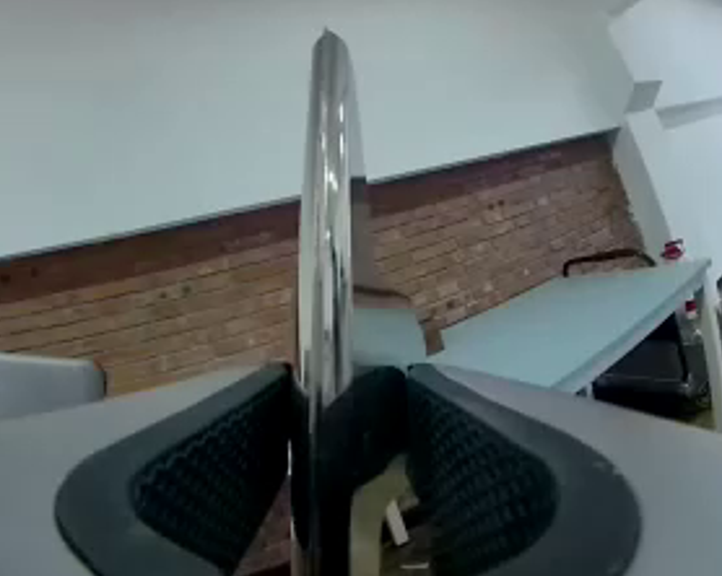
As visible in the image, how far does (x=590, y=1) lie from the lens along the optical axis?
1790mm

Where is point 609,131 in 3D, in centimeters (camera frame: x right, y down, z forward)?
(148.4, -84.6, 196.0)

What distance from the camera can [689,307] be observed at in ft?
4.609

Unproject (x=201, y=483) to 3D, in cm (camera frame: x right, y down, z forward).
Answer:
(-3.2, 4.2, 7.9)

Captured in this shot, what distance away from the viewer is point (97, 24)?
1.045 meters

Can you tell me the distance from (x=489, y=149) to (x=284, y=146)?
0.914 metres

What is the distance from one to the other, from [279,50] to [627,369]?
2.075 m

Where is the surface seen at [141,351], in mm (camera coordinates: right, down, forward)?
(-732, 244, 1251)

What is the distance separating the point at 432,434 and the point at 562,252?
6.770 feet

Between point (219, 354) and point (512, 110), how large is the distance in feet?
5.446

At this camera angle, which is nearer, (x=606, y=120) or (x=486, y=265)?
(x=486, y=265)

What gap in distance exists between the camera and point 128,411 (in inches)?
3.08

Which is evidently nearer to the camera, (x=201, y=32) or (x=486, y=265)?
(x=201, y=32)

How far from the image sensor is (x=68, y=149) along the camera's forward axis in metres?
1.039

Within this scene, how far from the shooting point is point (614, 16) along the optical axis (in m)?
1.778

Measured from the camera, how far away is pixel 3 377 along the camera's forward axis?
0.417 ft

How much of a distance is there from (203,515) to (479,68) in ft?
6.497

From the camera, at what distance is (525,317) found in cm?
138.4

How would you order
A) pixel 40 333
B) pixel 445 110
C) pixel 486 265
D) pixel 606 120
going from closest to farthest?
pixel 40 333, pixel 445 110, pixel 486 265, pixel 606 120

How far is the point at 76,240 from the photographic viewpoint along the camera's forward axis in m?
1.060

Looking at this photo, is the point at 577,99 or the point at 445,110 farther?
the point at 577,99

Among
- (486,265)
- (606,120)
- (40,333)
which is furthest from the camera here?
(606,120)

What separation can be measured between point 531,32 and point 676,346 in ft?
5.753
